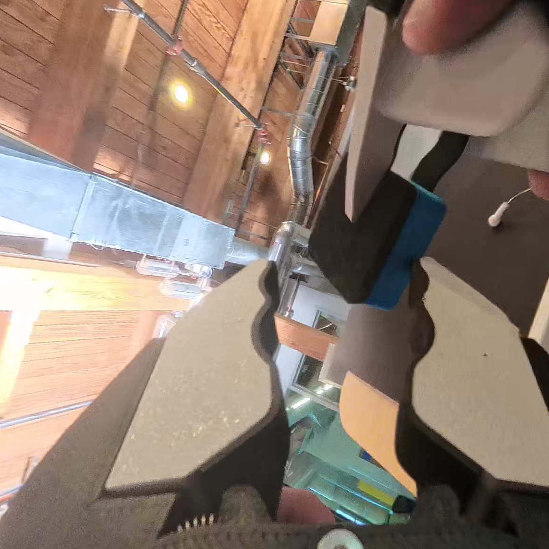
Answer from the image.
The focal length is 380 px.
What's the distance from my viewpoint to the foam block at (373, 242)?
130 millimeters
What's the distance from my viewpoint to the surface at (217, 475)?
65 millimeters
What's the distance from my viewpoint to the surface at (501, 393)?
68 millimeters
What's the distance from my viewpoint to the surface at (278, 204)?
4516 millimeters
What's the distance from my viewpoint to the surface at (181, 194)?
3529 millimeters
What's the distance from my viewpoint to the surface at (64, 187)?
1784 millimeters
